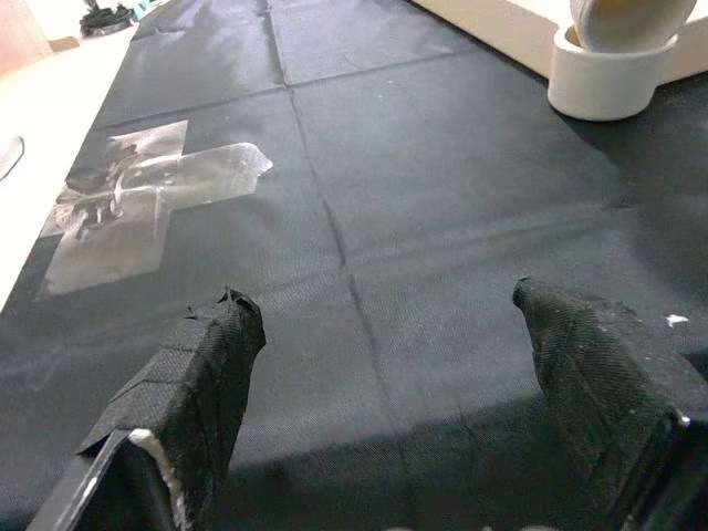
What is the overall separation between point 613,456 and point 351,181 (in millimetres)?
194

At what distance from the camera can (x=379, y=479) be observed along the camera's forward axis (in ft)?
0.456

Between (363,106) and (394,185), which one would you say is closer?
(394,185)

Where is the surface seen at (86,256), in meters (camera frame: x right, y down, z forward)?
(-0.137, -0.006, 0.225)

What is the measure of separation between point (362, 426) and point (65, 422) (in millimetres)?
105

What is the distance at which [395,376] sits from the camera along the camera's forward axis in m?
0.156

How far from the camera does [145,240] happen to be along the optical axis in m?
0.228

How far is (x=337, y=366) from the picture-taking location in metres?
0.162

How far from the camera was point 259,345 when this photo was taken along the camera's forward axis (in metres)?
0.099

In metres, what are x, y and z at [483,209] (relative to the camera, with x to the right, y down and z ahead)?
(0.059, -0.027, 0.213)

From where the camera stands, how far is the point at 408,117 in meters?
0.285

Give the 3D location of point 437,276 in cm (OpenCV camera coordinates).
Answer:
(3.3, 0.4, 18.7)

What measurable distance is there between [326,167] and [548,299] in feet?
0.608

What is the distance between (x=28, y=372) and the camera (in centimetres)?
17.6

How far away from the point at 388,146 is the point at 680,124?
15.7 centimetres

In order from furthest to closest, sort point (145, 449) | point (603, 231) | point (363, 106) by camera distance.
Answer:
point (363, 106) → point (603, 231) → point (145, 449)

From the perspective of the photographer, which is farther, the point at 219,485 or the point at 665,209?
the point at 665,209

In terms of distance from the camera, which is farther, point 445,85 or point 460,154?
point 445,85

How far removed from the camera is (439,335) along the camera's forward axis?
0.165 metres

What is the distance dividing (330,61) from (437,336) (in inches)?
11.10

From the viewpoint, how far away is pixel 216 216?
236 mm

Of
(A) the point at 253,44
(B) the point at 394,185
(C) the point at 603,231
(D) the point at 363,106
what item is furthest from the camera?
(A) the point at 253,44

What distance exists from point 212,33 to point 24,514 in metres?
0.447
